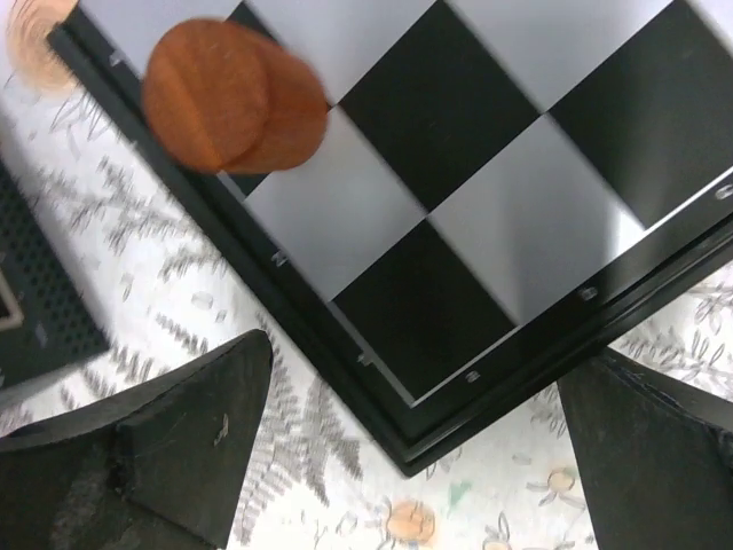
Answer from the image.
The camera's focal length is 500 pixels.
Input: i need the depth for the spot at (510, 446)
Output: 6.4 inches
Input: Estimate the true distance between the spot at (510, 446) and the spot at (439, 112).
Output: 4.4 inches
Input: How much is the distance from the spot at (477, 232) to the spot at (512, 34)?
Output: 1.7 inches
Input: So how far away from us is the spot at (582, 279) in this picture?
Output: 4.3 inches
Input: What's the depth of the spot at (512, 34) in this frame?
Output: 4.2 inches
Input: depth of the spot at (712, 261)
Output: 4.0 inches
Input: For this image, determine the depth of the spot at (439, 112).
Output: 4.5 inches
